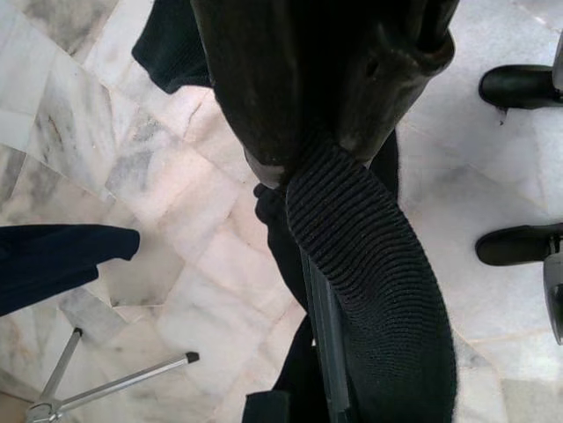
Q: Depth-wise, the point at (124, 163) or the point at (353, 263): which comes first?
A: The point at (353, 263).
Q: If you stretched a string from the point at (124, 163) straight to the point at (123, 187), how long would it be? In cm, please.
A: Approx. 6.8 cm.
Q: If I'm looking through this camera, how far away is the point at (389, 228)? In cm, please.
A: Approx. 6.8 cm.
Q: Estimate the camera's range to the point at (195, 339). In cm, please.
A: Approx. 100.1 cm.
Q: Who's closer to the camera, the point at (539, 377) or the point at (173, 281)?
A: The point at (539, 377).
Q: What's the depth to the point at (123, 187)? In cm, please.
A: Approx. 98.9 cm.
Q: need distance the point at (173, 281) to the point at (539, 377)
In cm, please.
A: Approx. 87.7 cm.
